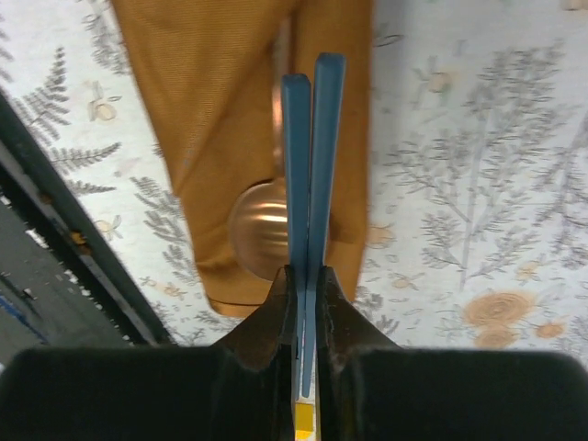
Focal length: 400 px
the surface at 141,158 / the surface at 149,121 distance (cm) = 3.4
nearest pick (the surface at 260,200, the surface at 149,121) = surface at 149,121
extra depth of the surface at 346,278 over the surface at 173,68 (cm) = 7.1
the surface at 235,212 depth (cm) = 19.0
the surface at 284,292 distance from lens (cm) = 11.2
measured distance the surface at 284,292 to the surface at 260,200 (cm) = 7.9
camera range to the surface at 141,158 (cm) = 18.9
